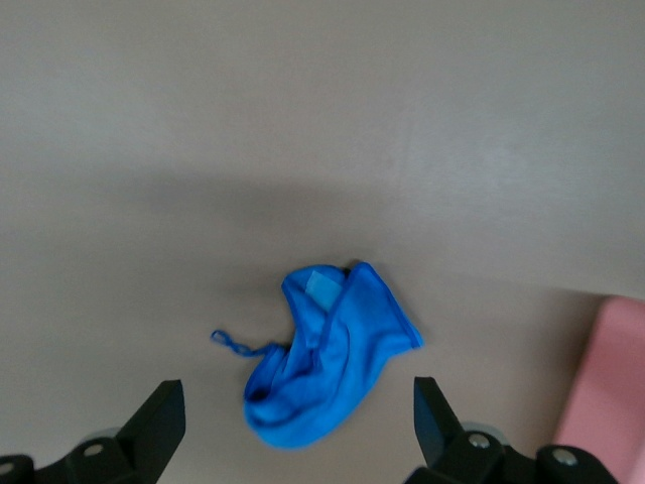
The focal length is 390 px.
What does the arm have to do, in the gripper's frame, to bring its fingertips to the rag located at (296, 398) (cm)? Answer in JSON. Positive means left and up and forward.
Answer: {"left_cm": 1.3, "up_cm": -10.0, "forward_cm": 17.4}
